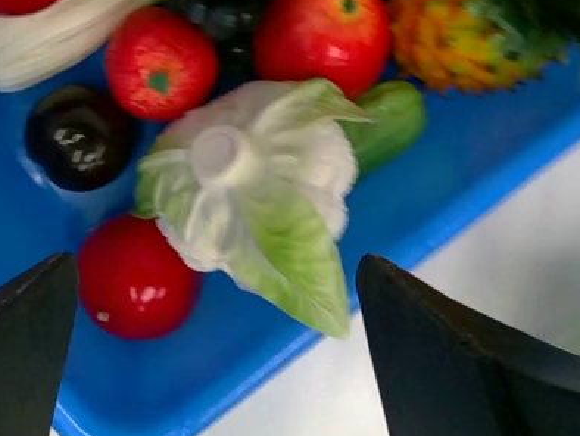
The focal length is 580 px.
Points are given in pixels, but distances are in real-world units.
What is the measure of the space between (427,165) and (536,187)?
148 millimetres

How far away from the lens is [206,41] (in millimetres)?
316

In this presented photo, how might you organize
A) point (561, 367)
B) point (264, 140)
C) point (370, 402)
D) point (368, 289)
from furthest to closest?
point (370, 402)
point (264, 140)
point (368, 289)
point (561, 367)

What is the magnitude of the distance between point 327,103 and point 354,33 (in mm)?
46

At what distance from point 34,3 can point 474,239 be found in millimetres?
340

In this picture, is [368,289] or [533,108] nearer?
[368,289]

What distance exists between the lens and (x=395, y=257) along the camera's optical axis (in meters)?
0.294

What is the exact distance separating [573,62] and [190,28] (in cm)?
21.9

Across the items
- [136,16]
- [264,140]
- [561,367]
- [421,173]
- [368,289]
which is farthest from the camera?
[421,173]

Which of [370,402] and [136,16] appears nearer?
[136,16]

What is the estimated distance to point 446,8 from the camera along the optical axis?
1.032 feet

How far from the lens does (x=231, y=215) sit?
276 millimetres

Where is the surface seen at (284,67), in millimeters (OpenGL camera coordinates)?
(-3, 85, -320)

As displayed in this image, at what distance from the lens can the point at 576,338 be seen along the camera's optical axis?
0.469 m

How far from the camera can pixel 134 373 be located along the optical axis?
1.014 ft

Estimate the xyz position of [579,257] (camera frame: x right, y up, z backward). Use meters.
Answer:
(0.223, -0.030, -0.471)

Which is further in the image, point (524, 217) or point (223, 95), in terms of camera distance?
point (524, 217)

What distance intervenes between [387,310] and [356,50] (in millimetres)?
223

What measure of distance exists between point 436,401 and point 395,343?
0.023 metres

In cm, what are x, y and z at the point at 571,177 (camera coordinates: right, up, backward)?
(21.3, 3.1, -45.8)

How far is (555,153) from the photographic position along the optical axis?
30.7 centimetres

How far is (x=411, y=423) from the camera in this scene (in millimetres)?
114

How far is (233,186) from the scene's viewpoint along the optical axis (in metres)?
0.276
